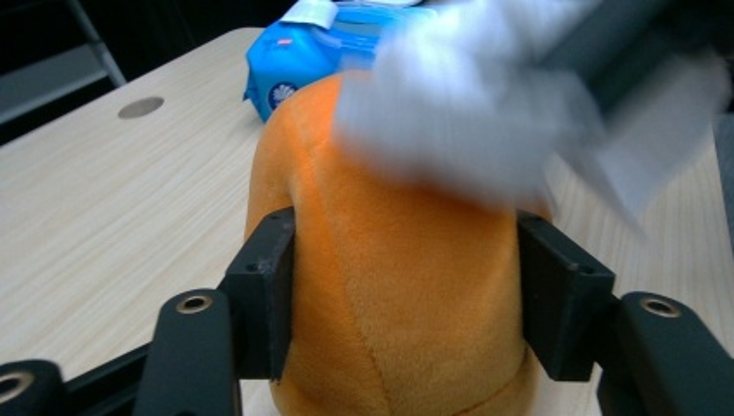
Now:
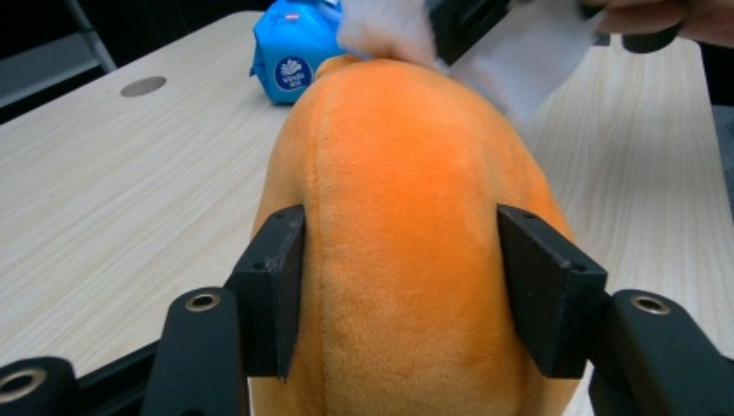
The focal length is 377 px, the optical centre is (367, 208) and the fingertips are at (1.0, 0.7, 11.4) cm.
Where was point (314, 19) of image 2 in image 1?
[306, 44]
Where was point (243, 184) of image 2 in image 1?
[233, 213]
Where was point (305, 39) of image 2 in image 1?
[297, 64]
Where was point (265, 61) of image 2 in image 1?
[258, 86]
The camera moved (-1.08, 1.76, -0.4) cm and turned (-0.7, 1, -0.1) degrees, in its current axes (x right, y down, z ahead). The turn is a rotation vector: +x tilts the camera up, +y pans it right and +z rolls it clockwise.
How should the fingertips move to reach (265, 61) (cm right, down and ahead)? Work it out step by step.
Match in image 1: (258, 86)
Lens distortion: small
Without the rotation = (258, 86) rotated by (0.7, -1, 0.1) degrees = (251, 80)
Disparity in y = 80 - 61 = 19 px
Pixels from centre = 80 - 208 = -128 px
Depth = (focal length * move down - pixels from centre * move ahead) / disparity = (377 * 1.76 - (-128) * (-0.4)) / 19 = (663.52 - 51.2) / 19 = 612.32 / 19 = 32.2 cm
Right of the camera = (x - centre x) * depth / focal length = (265 - 367) * 32.2 / 377 = -8.7 cm
Down from the camera = (y - centre y) * depth / focal length = (61 - 208) * 32.2 / 377 = -12.6 cm
Offset = (right, down, depth) - fingertips = (-8.7, -12.6, 32.2) - (1.0, 0.7, 11.4) = (-9.7, -13.3, 20.8) cm
If I closed now, would that point be between the fingertips? no
